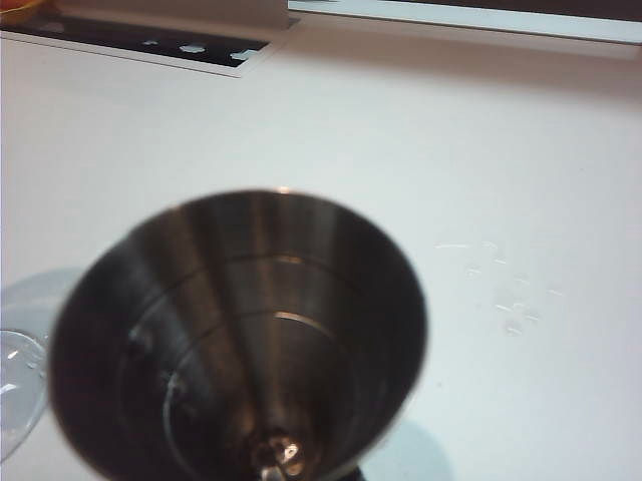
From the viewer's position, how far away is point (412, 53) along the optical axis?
1.293 feet

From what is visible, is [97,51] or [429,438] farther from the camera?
[97,51]

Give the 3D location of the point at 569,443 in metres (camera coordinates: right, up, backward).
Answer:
(0.083, -0.070, -0.158)

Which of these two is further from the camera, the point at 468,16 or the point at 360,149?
the point at 468,16

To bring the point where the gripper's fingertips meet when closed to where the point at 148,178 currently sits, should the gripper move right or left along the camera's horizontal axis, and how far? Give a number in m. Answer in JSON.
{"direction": "left", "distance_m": 0.104}

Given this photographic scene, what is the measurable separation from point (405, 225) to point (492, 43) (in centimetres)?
24.4

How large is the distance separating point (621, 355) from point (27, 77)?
49.9 centimetres

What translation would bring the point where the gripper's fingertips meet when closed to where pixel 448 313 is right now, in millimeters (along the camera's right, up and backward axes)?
(62, 5, -104)

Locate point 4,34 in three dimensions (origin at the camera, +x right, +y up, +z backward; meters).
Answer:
(-0.366, 0.233, -0.515)

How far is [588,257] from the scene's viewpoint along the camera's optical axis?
0.216 meters

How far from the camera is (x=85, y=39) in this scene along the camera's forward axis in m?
0.481

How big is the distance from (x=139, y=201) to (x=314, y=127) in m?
0.126

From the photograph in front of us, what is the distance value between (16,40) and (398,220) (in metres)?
0.501

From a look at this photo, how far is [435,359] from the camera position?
0.184m

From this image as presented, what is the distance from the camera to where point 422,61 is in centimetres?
38.1

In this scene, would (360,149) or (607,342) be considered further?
(360,149)

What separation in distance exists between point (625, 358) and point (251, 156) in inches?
9.00

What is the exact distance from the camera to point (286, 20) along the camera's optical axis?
0.454m

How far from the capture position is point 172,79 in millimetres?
393

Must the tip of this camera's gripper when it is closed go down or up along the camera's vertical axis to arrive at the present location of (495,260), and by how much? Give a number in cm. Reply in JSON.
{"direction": "up", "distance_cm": 2.7}

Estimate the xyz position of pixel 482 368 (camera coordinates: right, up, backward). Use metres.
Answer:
(0.061, -0.051, -0.180)

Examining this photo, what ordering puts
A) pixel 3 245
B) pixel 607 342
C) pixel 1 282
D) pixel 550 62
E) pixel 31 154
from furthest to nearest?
pixel 550 62 > pixel 31 154 > pixel 3 245 > pixel 1 282 > pixel 607 342

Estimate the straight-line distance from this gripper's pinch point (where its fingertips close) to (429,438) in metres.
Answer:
0.087

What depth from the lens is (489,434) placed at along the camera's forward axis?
16.2cm

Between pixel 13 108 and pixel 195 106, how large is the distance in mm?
159

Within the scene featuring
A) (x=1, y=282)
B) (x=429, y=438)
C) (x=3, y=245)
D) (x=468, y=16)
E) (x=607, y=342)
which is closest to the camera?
(x=429, y=438)

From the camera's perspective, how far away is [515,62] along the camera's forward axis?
1.201 feet
